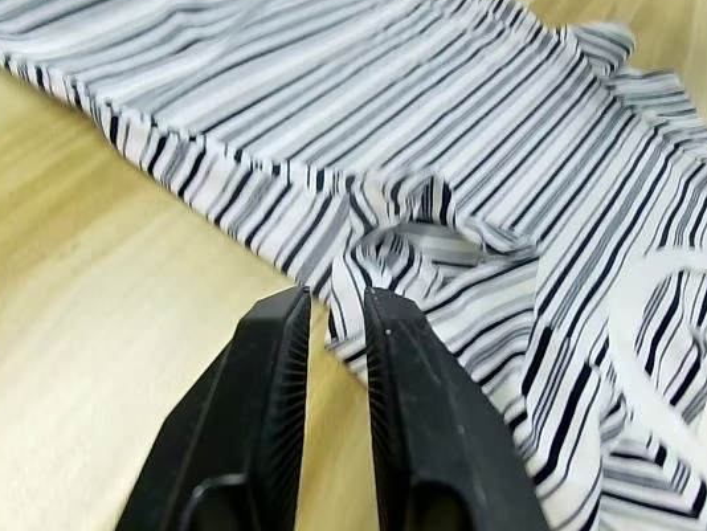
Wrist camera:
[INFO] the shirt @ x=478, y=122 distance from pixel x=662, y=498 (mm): 204
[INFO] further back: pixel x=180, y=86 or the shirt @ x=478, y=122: shirt @ x=478, y=122
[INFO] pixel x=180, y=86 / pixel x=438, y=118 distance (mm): 136
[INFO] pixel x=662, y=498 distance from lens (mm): 164
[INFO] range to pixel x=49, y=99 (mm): 171
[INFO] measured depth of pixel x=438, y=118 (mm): 232
